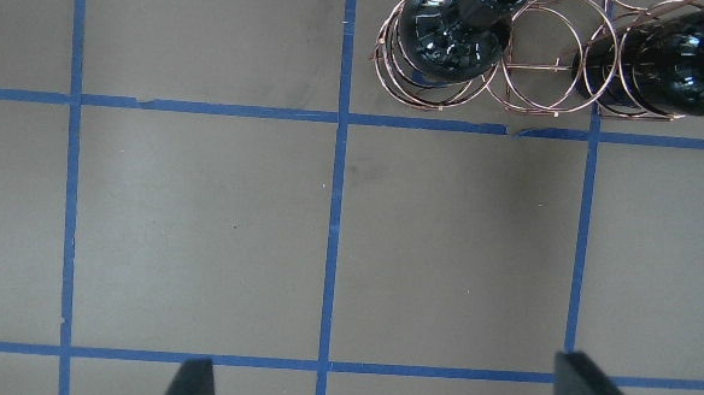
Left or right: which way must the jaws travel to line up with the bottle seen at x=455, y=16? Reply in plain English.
With the gripper as reference, the bottle seen at x=455, y=16 sits to the right.
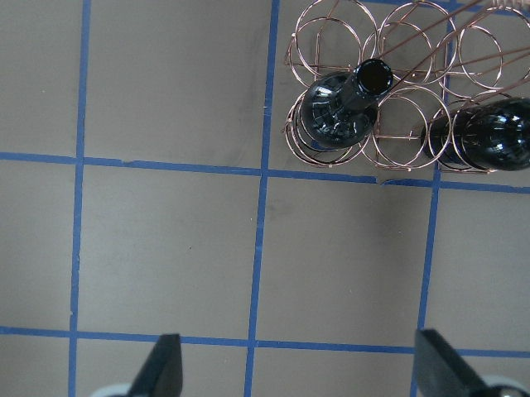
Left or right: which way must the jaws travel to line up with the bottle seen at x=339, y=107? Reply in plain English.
With the gripper as reference, the bottle seen at x=339, y=107 sits to the right.
